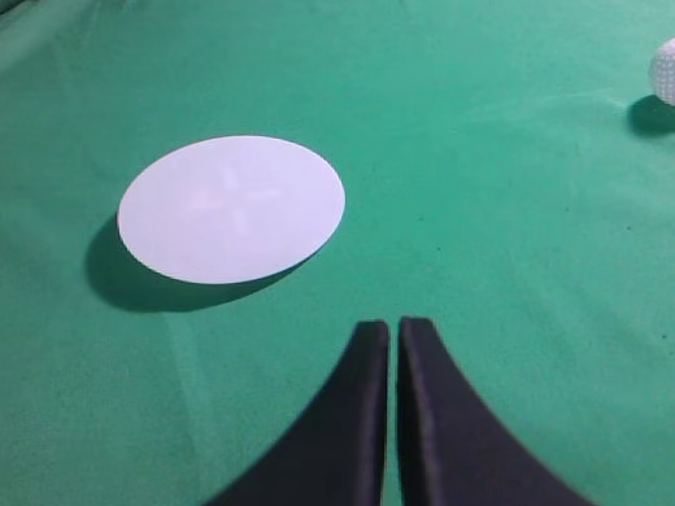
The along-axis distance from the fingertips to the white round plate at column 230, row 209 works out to 0.22 meters.
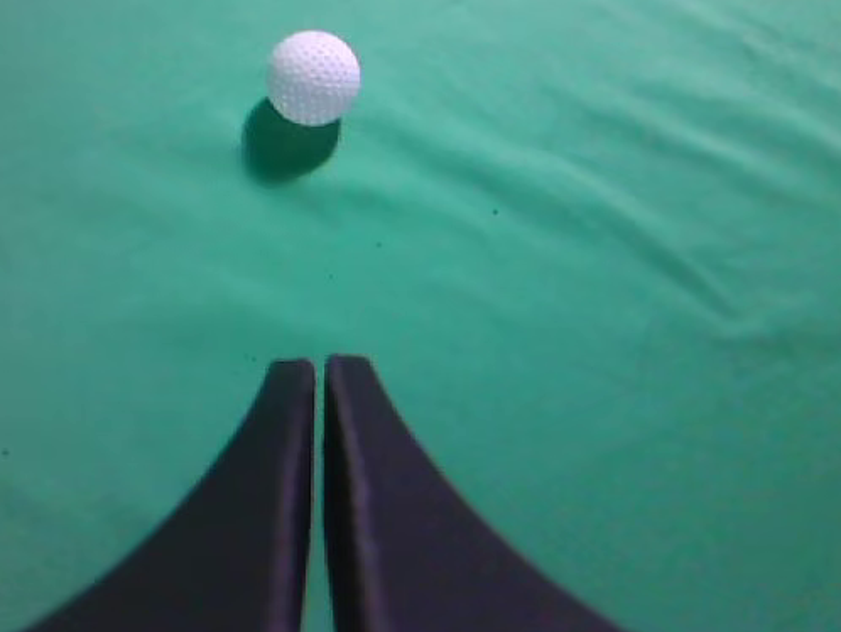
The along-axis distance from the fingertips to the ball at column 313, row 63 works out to 0.23 meters.
